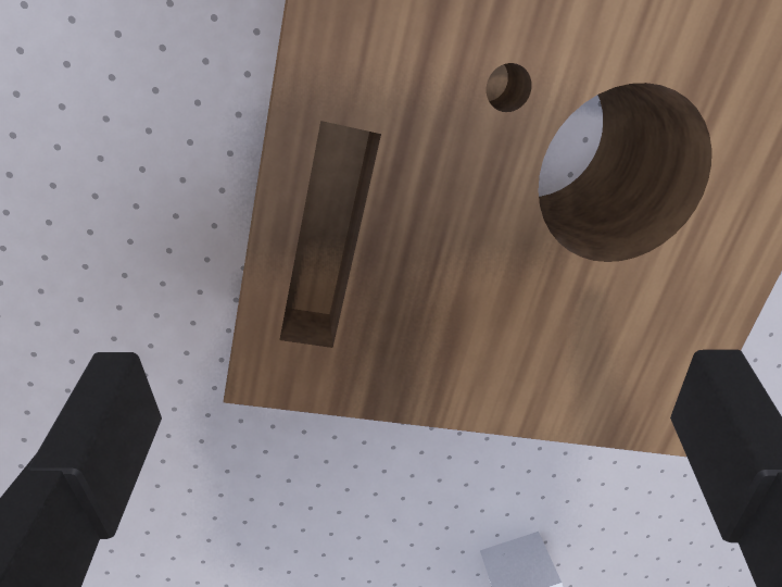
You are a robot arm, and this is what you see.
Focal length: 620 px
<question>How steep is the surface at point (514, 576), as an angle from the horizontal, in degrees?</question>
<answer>Roughly 90 deg.</answer>
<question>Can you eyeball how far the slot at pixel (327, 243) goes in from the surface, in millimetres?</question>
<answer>Roughly 19 millimetres.</answer>
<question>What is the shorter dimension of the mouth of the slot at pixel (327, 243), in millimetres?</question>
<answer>Roughly 13 millimetres.</answer>
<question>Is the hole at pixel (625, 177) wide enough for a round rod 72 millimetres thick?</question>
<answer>Nope.</answer>
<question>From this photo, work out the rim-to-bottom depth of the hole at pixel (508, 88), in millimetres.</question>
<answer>Roughly 17 millimetres.</answer>
